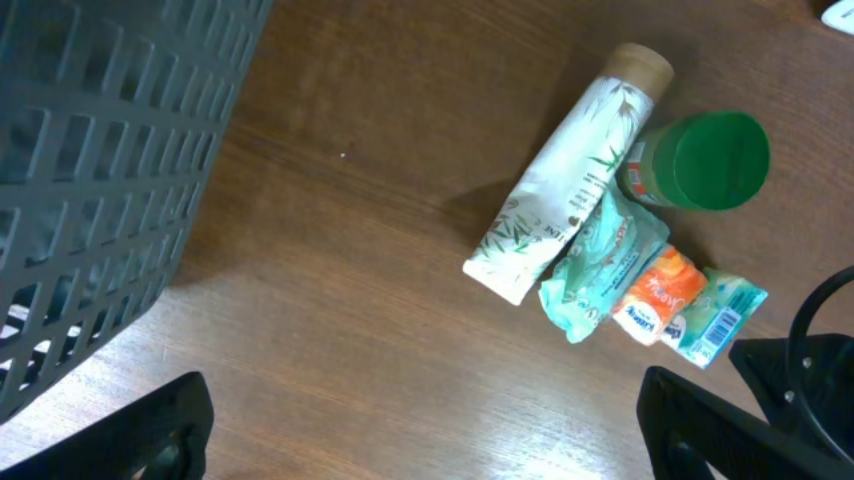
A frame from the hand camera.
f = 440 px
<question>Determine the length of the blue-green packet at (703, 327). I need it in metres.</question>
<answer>0.073 meters</answer>
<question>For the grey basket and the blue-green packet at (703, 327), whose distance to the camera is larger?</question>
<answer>the blue-green packet</answer>
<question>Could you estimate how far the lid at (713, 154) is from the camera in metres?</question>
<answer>0.279 meters</answer>
